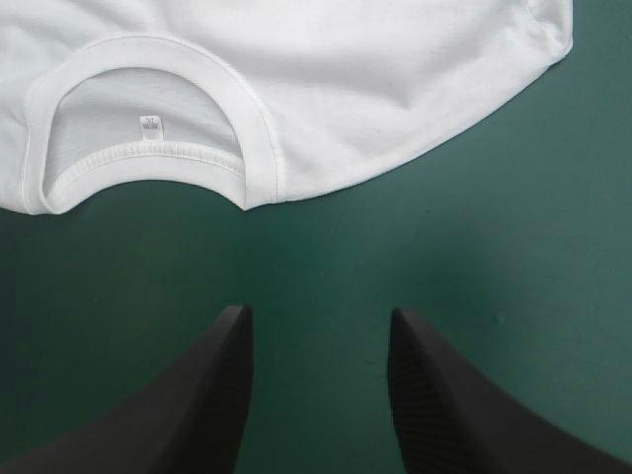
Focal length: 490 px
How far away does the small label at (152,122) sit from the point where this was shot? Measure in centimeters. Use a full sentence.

The small label at (152,122) has a depth from the camera of 32.9 cm.

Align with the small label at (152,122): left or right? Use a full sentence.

To center on the small label at (152,122), the arm must translate left.

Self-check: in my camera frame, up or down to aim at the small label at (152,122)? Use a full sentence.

In the wrist camera image, pointing straight at the small label at (152,122) requires the gripper to move up.

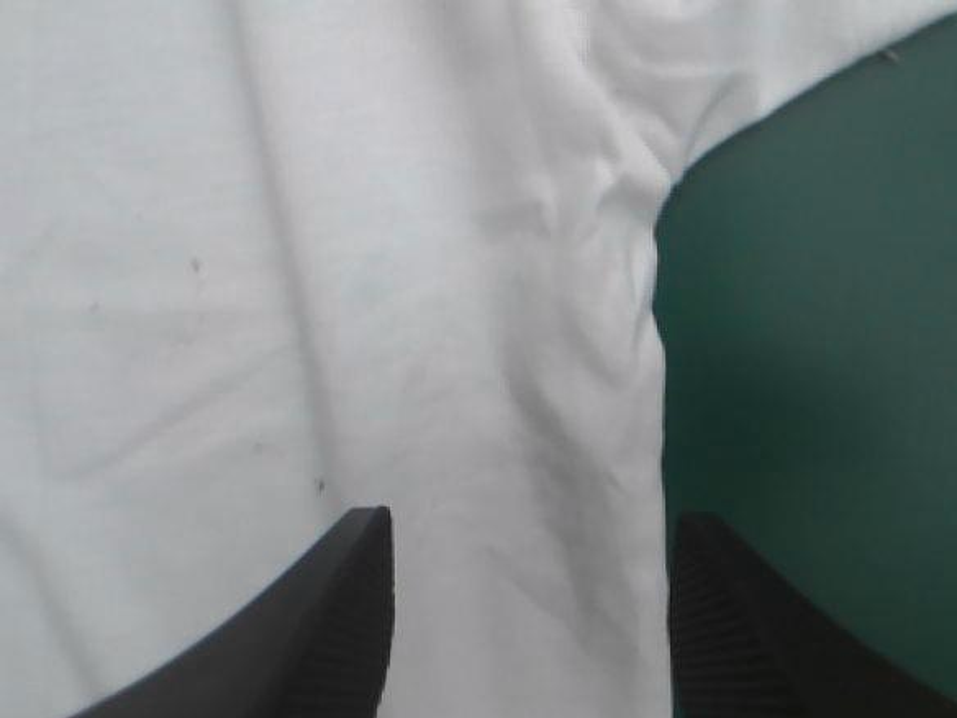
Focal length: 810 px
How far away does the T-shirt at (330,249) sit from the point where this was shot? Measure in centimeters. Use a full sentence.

The T-shirt at (330,249) has a depth from the camera of 17.5 cm.

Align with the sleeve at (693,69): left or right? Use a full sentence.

To center on the sleeve at (693,69), the arm must translate right.

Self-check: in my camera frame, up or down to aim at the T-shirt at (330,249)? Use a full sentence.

In the wrist camera image, pointing straight at the T-shirt at (330,249) requires the gripper to move up.

